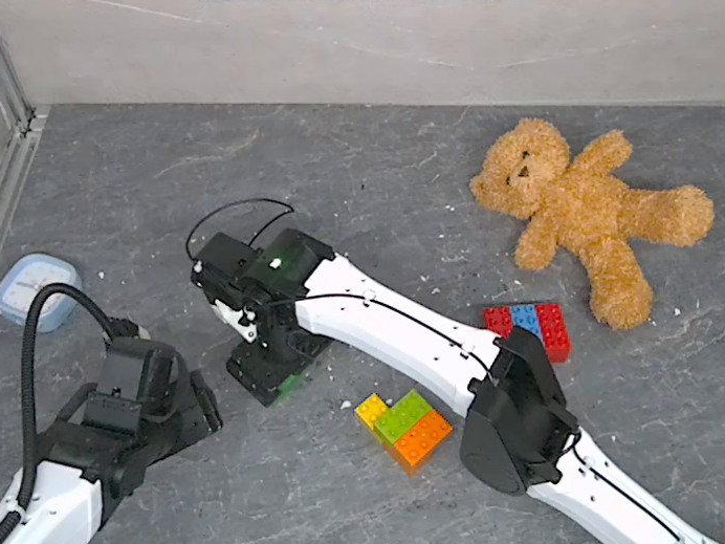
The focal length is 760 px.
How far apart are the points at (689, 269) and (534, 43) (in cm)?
40.0
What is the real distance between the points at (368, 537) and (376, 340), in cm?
29.5
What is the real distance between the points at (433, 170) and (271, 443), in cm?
47.0
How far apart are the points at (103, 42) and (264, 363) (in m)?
0.595
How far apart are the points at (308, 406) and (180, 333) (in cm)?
19.2
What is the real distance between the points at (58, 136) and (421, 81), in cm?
58.0
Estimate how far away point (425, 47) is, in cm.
117.5
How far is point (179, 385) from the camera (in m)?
0.786
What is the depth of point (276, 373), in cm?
83.1
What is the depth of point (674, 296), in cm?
101.7
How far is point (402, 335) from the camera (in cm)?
65.7
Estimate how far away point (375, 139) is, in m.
1.191
